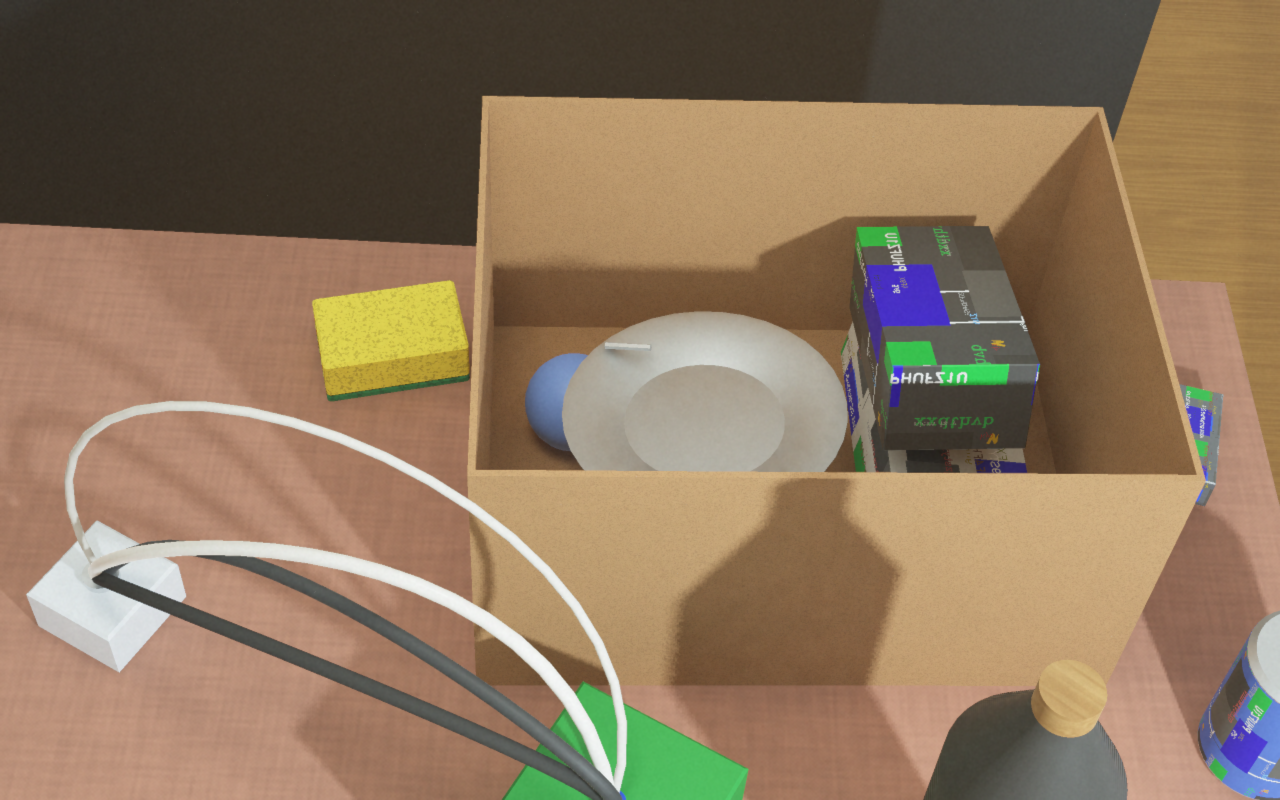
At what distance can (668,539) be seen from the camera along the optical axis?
3.343ft

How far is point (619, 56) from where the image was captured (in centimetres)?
168.4

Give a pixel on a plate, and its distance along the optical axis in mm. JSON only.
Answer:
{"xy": [705, 399], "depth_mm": 1188}

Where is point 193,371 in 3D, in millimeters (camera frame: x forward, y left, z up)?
(1286, 315, 20)

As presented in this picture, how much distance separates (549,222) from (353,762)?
0.384 metres

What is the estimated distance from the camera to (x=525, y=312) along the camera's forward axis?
1311 mm

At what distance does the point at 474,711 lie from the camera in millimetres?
1127

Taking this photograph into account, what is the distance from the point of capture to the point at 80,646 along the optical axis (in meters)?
1.133

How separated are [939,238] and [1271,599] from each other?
1.067 feet

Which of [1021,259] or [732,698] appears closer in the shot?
[732,698]

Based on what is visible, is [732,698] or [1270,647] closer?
[1270,647]

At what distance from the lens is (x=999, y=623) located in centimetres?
109.8

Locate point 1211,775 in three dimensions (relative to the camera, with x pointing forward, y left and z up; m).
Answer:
(1.123, -0.353, -0.232)

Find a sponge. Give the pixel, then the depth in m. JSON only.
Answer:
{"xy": [391, 340], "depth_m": 1.262}

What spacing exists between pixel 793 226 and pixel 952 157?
0.119 metres

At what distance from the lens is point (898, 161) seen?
120.4cm

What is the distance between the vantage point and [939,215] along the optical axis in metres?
1.245

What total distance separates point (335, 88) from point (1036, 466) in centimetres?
80.2
